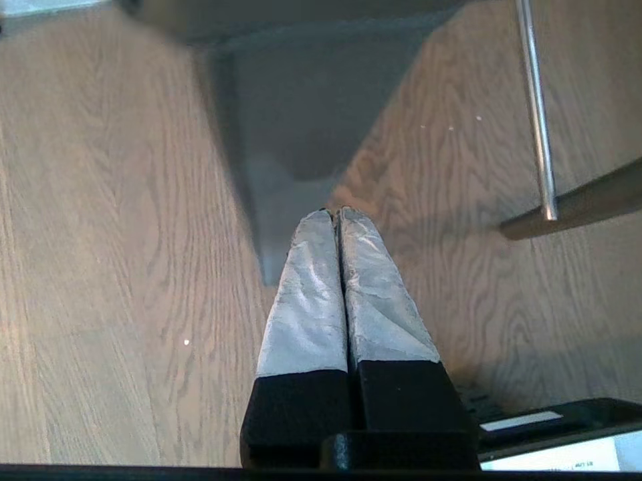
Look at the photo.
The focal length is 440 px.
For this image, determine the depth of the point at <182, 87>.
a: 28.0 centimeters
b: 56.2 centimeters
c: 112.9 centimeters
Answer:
b
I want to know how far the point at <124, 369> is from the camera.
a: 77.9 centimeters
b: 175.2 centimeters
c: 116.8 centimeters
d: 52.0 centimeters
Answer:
d
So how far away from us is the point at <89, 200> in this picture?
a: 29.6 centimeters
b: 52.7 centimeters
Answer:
b
